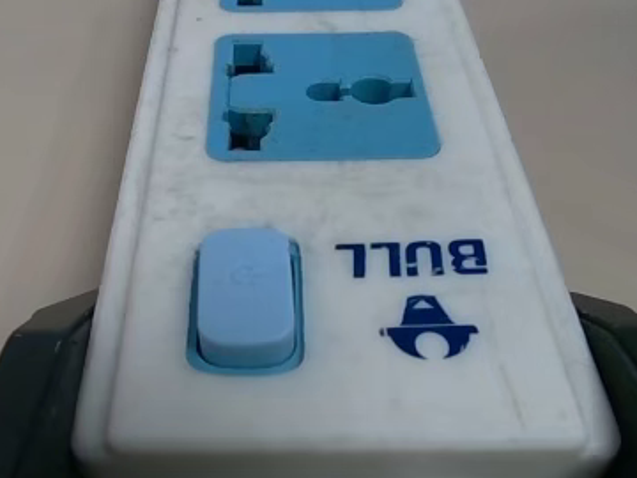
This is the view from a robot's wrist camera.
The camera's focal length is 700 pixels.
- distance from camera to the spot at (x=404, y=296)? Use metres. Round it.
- 0.08m
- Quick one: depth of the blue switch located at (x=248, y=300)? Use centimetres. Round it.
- 7cm
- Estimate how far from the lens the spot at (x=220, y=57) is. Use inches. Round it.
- 4in
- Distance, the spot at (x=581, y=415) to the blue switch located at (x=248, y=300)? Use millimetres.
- 35mm
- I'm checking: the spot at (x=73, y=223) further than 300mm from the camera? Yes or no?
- No
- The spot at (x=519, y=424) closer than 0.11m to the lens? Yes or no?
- Yes
